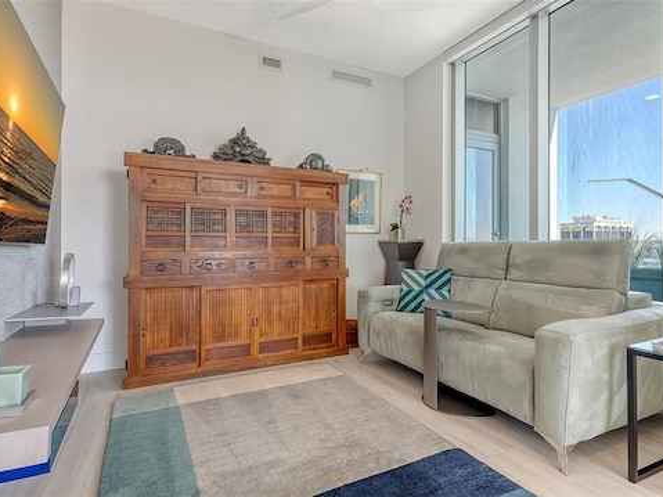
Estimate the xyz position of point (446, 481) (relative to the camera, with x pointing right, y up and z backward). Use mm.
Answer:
(517, -1051, -1635)

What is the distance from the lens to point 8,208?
1583 mm

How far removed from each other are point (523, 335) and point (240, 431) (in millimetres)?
1992

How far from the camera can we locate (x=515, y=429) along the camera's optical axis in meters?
2.15

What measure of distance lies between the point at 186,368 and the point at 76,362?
4.87 ft

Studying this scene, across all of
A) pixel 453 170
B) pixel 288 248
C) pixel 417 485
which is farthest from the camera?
pixel 453 170

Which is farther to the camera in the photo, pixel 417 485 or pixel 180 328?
pixel 180 328

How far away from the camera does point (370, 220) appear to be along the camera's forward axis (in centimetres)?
438

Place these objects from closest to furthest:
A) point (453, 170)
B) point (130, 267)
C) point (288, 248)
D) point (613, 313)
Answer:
point (613, 313) < point (130, 267) < point (288, 248) < point (453, 170)

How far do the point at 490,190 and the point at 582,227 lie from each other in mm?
1100

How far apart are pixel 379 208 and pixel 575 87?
2183 mm

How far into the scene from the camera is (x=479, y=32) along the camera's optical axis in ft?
11.6

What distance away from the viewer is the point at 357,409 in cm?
236

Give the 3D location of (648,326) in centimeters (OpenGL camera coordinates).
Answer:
(169, -42, -196)

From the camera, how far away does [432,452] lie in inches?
73.7

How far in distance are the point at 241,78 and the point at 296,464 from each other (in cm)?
345

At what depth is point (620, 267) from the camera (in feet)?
7.49

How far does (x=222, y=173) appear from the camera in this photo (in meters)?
3.02

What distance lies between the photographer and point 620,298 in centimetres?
225

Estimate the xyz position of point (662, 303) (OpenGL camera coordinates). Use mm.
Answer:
(2218, -372, -2463)

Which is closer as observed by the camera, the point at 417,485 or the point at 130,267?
the point at 417,485

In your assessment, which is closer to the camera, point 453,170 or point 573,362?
point 573,362

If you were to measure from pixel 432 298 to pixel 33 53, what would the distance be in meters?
3.03
